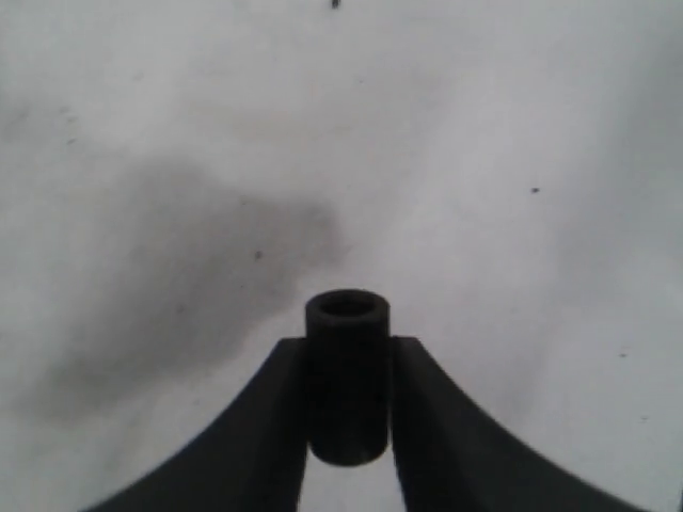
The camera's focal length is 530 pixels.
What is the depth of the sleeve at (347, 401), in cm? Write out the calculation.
Actual size ≈ 3.8 cm
Endpoints: (347, 289), (347, 466)
Size in the image = 466 - 289 = 177 px
Depth = focal length · actual size / size in the image = 530 · 3.8 / 177 = 11.4 cm
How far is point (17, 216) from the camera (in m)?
0.15
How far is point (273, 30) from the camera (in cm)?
17.3
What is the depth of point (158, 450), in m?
0.16
